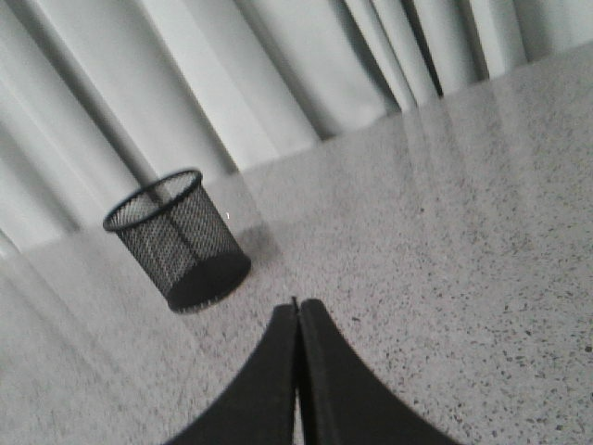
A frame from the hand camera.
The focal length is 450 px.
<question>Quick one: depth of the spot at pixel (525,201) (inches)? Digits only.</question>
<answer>12.5</answer>
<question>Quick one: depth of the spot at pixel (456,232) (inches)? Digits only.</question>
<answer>12.7</answer>
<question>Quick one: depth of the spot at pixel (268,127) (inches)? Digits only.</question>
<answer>24.4</answer>
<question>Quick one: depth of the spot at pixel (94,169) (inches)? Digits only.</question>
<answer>26.8</answer>
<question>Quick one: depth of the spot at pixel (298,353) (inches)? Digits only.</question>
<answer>3.5</answer>
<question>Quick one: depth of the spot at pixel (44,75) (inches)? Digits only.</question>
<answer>24.5</answer>
